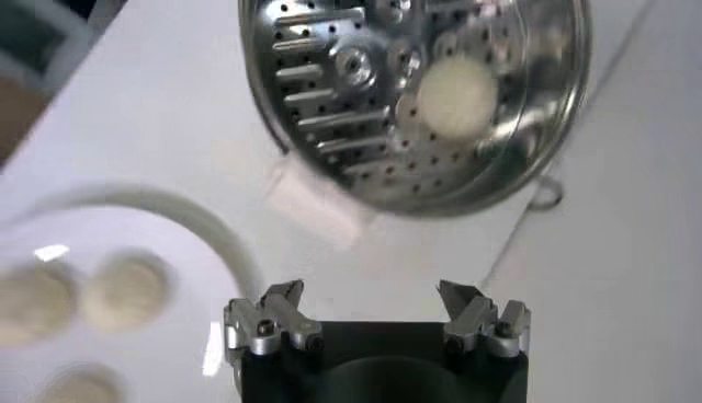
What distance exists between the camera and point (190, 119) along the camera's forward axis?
441 millimetres

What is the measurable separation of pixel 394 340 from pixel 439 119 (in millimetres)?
230

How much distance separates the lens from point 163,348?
1.455ft

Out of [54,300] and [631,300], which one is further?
[631,300]

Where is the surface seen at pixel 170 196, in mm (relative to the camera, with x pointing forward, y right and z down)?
(441, -228, -8)

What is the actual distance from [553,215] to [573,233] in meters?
0.051

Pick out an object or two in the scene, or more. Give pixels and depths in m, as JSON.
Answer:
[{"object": "steamer", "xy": [330, 111], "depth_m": 0.334}, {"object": "baozi", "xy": [460, 95], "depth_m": 0.315}]

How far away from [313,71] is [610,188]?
54.2 cm

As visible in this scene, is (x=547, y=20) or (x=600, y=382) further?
(x=600, y=382)

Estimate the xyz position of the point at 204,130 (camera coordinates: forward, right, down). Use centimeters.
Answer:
(44.5, -18.7, -9.0)

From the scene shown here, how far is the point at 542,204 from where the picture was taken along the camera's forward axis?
563mm

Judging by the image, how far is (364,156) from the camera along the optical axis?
1.134ft

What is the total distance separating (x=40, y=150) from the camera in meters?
0.407

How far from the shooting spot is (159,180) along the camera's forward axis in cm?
43.7

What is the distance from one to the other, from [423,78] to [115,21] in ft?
1.207

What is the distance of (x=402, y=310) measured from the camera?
1.700ft

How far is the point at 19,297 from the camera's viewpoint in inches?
14.57

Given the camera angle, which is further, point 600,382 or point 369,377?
point 600,382
